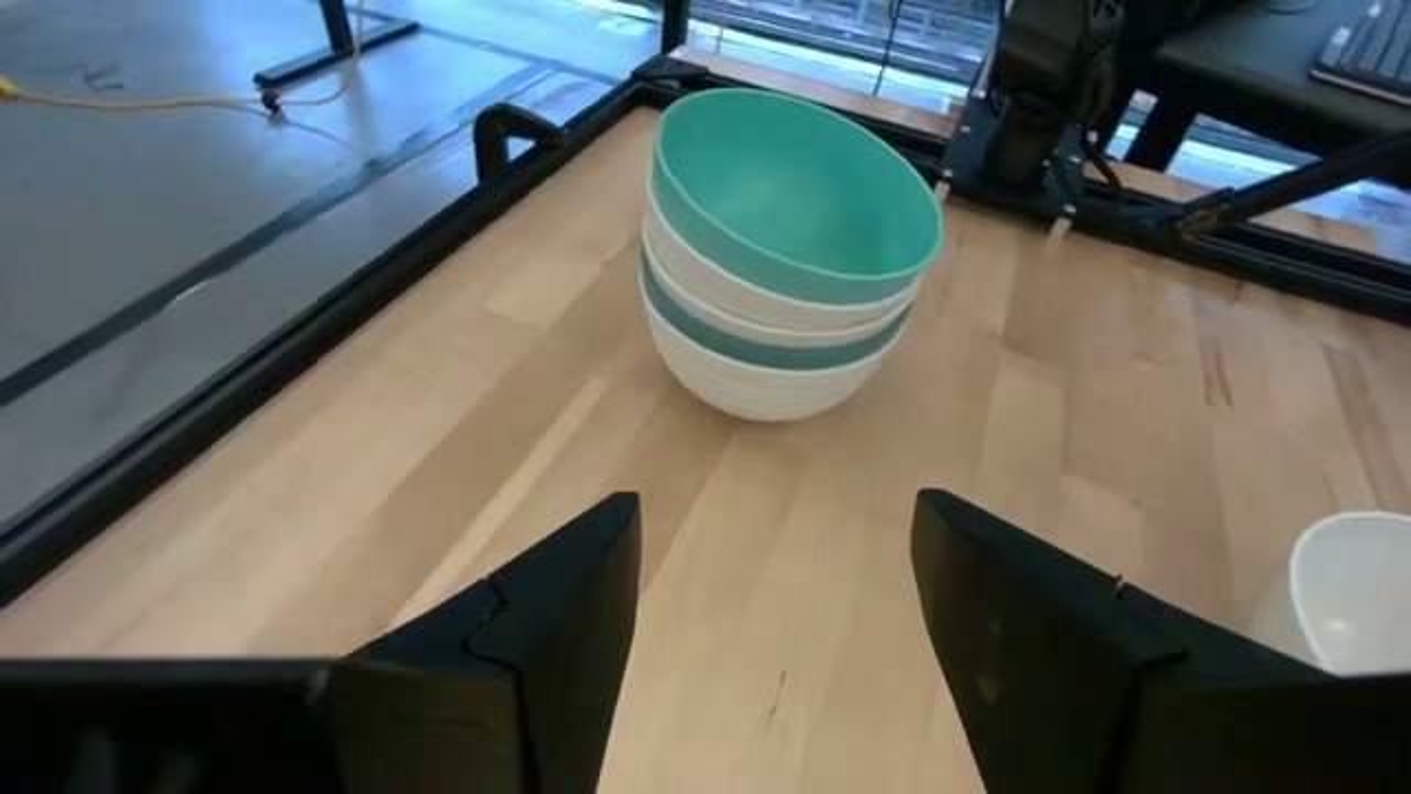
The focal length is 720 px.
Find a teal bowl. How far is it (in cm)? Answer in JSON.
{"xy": [801, 206], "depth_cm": 40.8}
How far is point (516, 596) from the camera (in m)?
0.07
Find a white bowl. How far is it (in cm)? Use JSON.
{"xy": [702, 279], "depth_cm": 32.5}
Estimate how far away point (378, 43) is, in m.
2.95
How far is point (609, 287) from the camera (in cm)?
49.9
